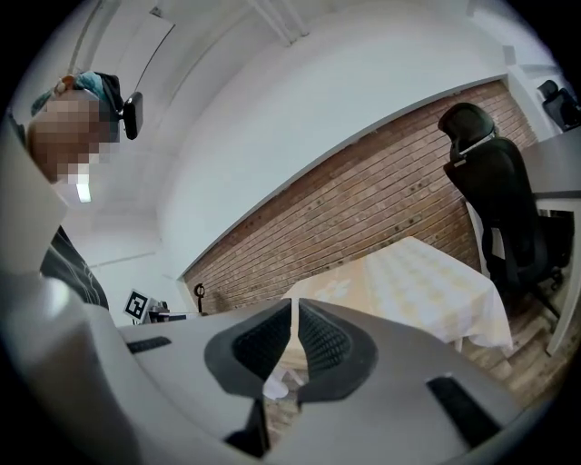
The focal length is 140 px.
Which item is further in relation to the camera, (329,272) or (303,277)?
(303,277)

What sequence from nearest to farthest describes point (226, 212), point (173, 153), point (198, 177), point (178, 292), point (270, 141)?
point (270, 141)
point (226, 212)
point (198, 177)
point (173, 153)
point (178, 292)

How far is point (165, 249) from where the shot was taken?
229.5 cm

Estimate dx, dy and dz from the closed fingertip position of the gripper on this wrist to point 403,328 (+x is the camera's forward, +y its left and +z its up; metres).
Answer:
(-0.054, -0.067, 0.001)

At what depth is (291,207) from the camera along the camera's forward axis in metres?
1.096

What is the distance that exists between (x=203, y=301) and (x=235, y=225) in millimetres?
1839

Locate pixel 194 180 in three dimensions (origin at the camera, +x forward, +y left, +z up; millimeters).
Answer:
(1452, 1238, 649)

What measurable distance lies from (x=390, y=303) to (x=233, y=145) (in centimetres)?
153.3

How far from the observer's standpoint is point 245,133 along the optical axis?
104.2 cm

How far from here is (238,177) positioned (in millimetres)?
1125

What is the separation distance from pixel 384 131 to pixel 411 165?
0.996ft

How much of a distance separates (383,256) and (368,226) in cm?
30.5

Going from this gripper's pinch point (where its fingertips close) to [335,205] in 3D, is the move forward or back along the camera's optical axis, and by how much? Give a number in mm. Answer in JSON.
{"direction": "forward", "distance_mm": 841}

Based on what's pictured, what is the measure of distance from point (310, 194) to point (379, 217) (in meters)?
0.517

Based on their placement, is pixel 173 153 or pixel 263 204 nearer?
pixel 263 204

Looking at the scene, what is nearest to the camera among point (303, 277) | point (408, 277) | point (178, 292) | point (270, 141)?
point (408, 277)

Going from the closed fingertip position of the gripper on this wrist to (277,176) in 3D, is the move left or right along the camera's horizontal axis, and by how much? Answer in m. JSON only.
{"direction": "left", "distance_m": 0.110}

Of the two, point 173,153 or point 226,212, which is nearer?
point 226,212

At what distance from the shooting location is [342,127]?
0.727 meters

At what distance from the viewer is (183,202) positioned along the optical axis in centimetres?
163.6

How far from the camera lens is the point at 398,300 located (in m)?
0.290

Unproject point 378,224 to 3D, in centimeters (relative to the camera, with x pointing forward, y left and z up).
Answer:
(83.8, -57.1, 4.8)

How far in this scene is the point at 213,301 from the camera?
6.139 ft

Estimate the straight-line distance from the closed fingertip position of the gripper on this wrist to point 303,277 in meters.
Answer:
1.078

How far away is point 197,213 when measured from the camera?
148.5 centimetres

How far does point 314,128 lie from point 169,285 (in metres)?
3.515

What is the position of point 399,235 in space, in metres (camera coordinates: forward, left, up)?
(0.781, -0.710, -0.025)
